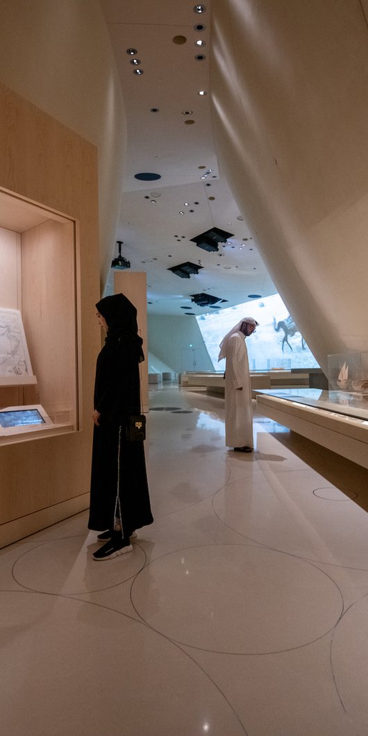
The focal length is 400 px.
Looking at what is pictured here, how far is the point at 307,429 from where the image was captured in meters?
3.71

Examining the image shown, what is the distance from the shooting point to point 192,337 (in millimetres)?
31469

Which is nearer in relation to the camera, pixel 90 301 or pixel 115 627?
pixel 115 627

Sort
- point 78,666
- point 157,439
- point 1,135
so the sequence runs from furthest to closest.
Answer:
point 157,439 > point 1,135 > point 78,666

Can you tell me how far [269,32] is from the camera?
3.69 m

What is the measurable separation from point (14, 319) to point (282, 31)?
132 inches

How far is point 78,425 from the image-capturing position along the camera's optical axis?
2906 millimetres

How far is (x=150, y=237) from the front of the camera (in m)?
13.4

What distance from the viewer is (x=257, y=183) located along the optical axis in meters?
5.95

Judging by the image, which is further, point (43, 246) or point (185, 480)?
point (185, 480)

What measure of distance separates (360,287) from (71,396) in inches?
130

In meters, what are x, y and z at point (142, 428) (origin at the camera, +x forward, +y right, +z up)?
(2.27, -0.24, -0.34)

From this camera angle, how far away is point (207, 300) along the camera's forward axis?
22.0 meters

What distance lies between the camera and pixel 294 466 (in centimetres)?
410

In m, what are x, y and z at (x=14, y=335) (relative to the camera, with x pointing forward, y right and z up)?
(2.95, -1.26, 0.24)

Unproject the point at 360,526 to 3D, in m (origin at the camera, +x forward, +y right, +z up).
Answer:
(2.49, 1.11, -1.00)

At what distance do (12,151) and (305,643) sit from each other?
118 inches

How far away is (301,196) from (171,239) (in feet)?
30.6

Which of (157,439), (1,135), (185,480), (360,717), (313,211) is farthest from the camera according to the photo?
(157,439)

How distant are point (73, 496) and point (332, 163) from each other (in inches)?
141

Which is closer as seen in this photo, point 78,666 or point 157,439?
point 78,666

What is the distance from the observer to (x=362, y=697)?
3.90 feet

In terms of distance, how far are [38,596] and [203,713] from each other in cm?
96
